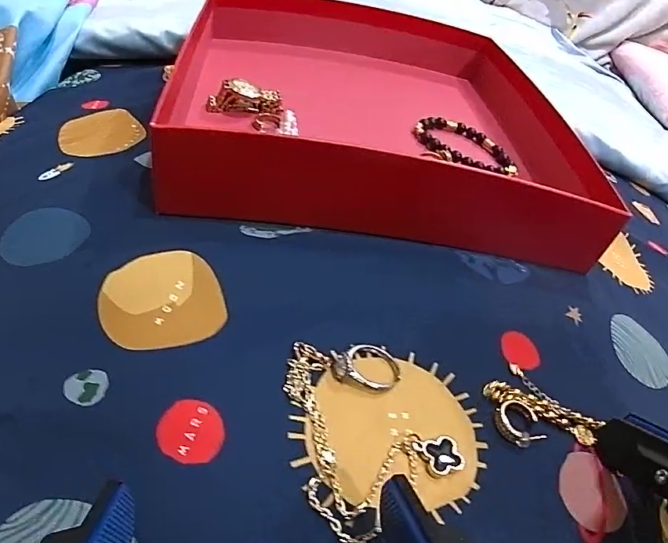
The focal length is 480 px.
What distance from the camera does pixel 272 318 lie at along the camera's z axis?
17.2 centimetres

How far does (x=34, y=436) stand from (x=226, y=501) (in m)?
0.06

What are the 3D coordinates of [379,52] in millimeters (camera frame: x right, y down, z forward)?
(45, -192, 392)

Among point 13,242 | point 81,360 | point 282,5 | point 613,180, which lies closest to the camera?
point 81,360

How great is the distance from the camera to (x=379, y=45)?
38.8 centimetres

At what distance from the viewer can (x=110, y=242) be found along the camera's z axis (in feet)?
0.61

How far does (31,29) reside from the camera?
0.30m

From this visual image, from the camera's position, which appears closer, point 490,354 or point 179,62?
point 490,354

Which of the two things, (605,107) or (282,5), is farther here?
(605,107)

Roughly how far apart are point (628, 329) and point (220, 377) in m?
0.22

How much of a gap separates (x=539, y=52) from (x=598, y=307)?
921 mm

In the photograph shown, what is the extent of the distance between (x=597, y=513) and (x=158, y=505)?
15.0 centimetres

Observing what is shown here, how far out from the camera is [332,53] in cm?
38.3

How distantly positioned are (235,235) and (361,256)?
0.06 metres

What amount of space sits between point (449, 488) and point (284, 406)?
0.06 meters

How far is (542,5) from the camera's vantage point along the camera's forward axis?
1.04 metres

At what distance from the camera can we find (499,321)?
0.20 m

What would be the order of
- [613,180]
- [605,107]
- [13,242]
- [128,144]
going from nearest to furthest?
[13,242], [128,144], [613,180], [605,107]

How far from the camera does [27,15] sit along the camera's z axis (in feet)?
0.96

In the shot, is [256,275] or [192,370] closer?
[192,370]

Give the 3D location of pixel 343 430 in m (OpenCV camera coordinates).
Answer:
(0.004, 0.049, 0.144)

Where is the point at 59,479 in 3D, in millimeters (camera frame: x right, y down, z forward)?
(-73, 54, 106)

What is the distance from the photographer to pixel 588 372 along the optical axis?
0.20 metres
